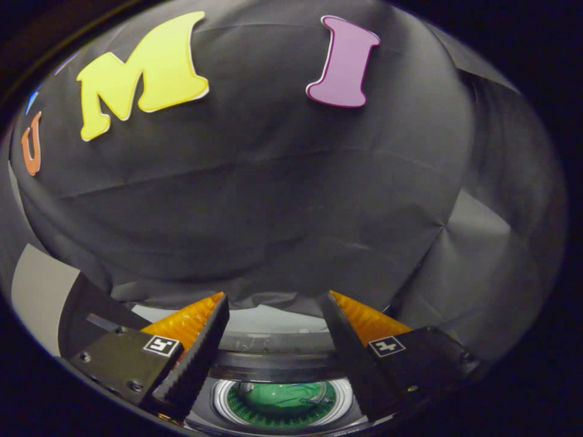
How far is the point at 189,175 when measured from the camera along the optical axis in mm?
410

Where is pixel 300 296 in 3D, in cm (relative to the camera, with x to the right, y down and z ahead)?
(4.8, 44.2, 89.9)

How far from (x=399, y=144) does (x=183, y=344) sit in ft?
1.763

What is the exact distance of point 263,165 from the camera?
1.432 feet

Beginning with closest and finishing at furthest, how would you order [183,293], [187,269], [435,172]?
[435,172]
[187,269]
[183,293]

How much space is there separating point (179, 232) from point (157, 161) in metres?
0.276

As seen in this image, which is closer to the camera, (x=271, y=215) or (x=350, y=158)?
(x=350, y=158)

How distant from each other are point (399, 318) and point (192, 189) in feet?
2.724

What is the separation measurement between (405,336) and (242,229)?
55.1cm

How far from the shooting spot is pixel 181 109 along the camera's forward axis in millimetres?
286

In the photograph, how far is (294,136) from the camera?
395 mm

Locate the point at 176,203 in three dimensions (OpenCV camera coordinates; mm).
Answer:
(-307, -49, 459)

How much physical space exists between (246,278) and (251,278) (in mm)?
24

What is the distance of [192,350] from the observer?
0.065 m

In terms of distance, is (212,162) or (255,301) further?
(255,301)

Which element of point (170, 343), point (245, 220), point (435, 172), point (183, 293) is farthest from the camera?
point (183, 293)

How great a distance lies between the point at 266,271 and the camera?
0.786 metres

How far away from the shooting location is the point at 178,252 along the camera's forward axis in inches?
23.82

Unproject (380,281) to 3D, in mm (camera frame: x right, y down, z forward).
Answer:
(330, 264, 630)

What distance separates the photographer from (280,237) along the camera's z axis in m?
0.636

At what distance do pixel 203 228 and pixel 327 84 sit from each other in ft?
1.784

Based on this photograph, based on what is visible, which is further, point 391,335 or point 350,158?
point 350,158

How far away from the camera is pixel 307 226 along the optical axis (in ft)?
2.031
